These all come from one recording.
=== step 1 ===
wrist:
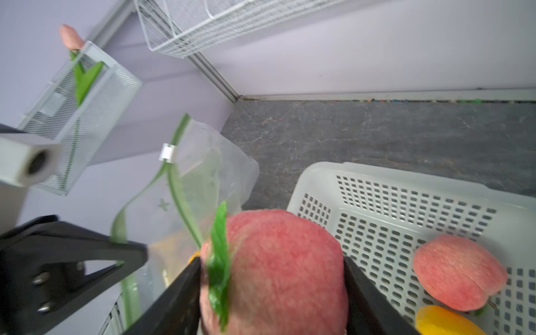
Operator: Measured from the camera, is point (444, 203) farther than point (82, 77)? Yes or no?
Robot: no
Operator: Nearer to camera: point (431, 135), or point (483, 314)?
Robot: point (483, 314)
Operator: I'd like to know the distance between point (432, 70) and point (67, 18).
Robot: about 77.0 centimeters
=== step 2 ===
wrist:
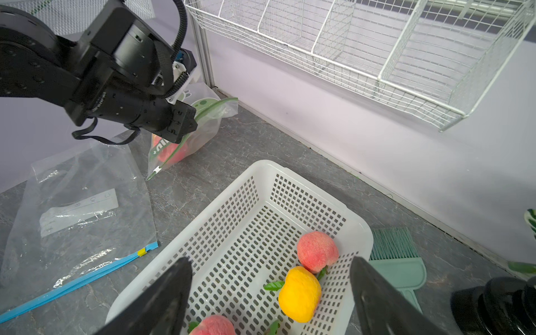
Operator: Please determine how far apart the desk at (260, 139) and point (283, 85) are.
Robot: about 17.0 centimeters
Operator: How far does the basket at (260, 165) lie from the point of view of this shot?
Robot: about 41.2 centimeters
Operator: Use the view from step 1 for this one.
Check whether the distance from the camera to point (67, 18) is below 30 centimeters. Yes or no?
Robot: no
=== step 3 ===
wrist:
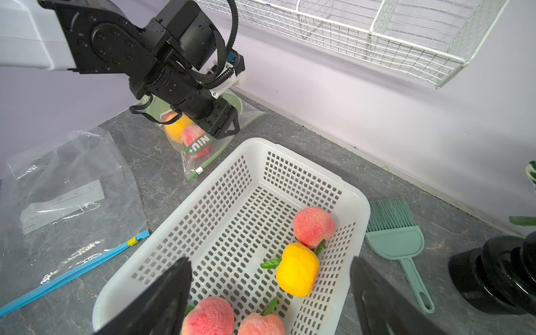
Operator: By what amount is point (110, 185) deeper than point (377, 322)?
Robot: about 37.1 centimeters
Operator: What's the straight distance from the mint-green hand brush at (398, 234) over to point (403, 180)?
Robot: about 14.9 centimeters
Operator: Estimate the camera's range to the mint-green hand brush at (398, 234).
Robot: about 39.0 centimeters
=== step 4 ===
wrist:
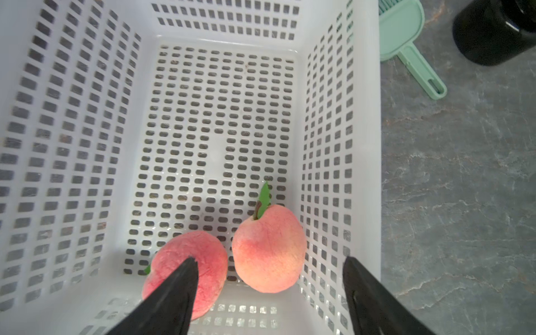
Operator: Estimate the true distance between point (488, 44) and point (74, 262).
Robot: about 51.8 centimeters
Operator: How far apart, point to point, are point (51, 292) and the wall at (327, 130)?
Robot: about 26.6 centimeters
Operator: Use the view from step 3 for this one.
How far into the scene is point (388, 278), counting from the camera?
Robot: about 35.0 centimeters
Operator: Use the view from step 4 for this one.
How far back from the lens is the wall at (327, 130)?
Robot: about 17.3 centimeters
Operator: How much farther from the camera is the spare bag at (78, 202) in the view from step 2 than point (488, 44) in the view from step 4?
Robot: 20.2 centimeters
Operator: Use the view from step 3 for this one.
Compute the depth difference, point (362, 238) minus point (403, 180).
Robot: about -19.1 centimeters
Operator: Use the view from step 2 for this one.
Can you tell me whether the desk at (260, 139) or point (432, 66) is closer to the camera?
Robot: point (432, 66)
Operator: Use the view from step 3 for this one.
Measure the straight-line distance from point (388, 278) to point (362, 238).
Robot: about 14.2 centimeters
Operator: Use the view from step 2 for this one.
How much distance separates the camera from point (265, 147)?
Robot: about 59.2 centimeters
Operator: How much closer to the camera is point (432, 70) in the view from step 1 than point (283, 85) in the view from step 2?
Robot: 24.9 centimeters
